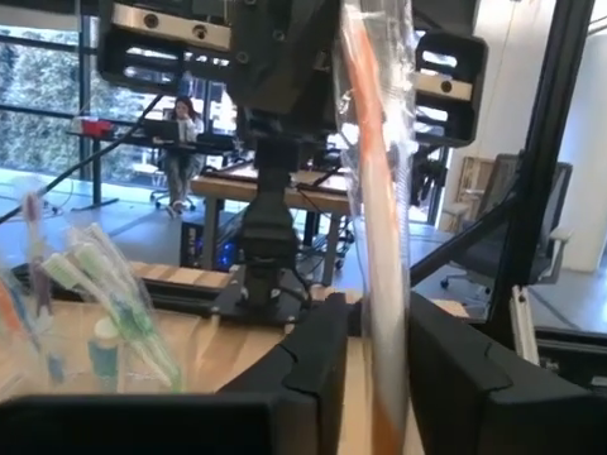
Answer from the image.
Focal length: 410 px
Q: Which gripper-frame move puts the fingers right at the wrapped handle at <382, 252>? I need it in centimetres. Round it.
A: 0 cm right / 2 cm up / 1 cm back
